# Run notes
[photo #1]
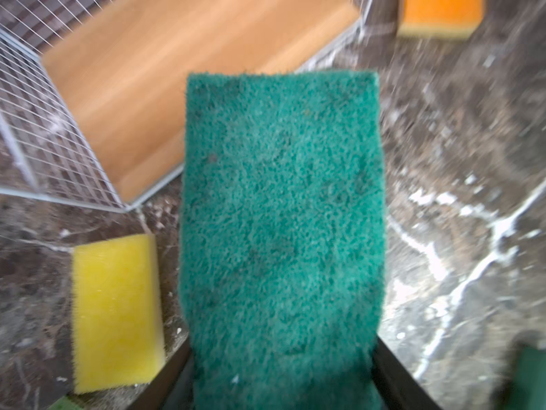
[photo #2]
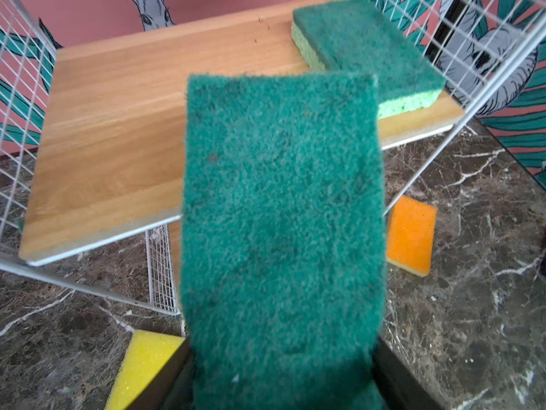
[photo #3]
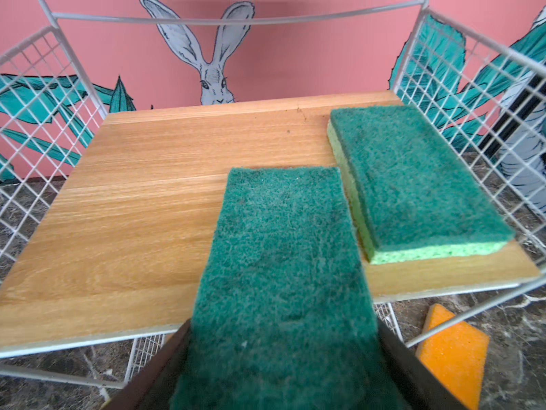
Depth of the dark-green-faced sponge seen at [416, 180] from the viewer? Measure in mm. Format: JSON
{"result_mm": 132}
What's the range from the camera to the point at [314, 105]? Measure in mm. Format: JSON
{"result_mm": 223}
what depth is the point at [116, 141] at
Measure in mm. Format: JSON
{"result_mm": 202}
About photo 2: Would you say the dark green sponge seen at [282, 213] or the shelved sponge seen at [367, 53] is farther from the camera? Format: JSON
{"result": "shelved sponge"}
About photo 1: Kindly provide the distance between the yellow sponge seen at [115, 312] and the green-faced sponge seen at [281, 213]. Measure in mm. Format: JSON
{"result_mm": 212}
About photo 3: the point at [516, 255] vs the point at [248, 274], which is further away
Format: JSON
{"result": "point at [516, 255]"}
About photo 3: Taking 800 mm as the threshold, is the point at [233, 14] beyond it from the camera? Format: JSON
{"result": false}
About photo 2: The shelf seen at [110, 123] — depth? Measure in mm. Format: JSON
{"result_mm": 168}
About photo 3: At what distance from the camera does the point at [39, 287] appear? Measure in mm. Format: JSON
{"result_mm": 128}
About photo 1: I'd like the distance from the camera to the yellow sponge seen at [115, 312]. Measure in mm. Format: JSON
{"result_mm": 206}
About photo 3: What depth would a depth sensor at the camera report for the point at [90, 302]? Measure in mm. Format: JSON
{"result_mm": 122}
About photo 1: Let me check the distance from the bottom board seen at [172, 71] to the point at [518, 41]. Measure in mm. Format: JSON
{"result_mm": 348}
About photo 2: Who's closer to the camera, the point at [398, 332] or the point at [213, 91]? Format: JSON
{"result": "point at [213, 91]"}
